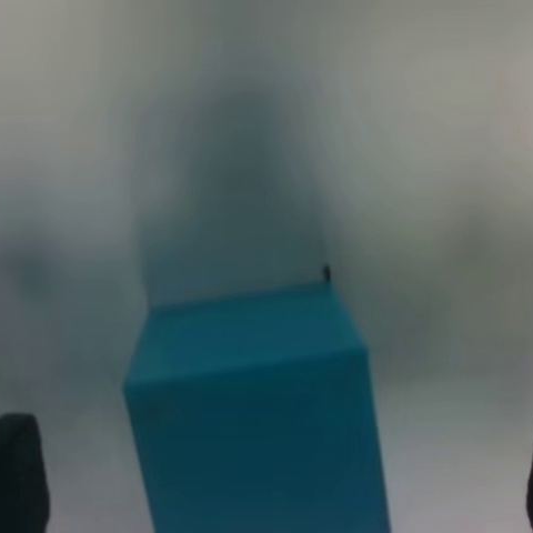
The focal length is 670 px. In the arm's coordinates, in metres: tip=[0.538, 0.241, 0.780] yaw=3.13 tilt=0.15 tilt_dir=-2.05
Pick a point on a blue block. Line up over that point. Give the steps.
Blue block: pixel (249, 389)
Where the gripper would land: (297, 435)
Offset right in the picture ≈ -0.008 m
Offset up in the picture ≈ 0.013 m
Picture right, in the arm's axes = (cos(yaw), sin(yaw)) = (cos(3.13), sin(3.13)) = (-1.000, 0.012)
Picture up, in the arm's axes = (-sin(yaw), cos(yaw)) = (-0.012, -1.000)
Move = offset right × picture right + offset up × picture up = -0.008 × (-1.000, 0.012) + 0.013 × (-0.012, -1.000) = (0.008, -0.013) m
Goal = tip + move = (0.538, 0.241) + (0.008, -0.013) = (0.546, 0.228) m
Length of the move = √(0.008² + (-0.013)²) = 0.015 m
Lined up before the move (within 0.02 m)? 0.015 < 0.02, so yes
